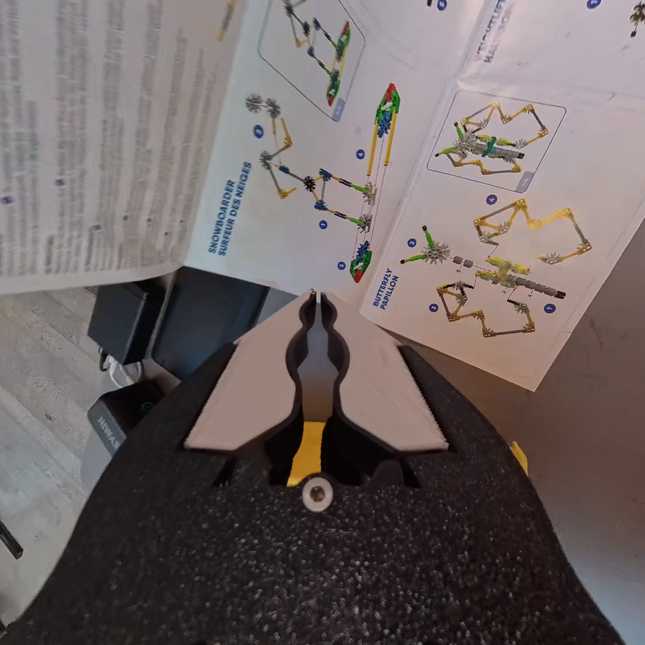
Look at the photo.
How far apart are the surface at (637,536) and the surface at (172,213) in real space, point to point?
~37.4 cm.

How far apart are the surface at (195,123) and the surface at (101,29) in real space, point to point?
~4.8 cm.

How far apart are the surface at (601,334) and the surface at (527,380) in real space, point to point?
~5.4 cm.

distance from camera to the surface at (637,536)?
~19.2 cm.

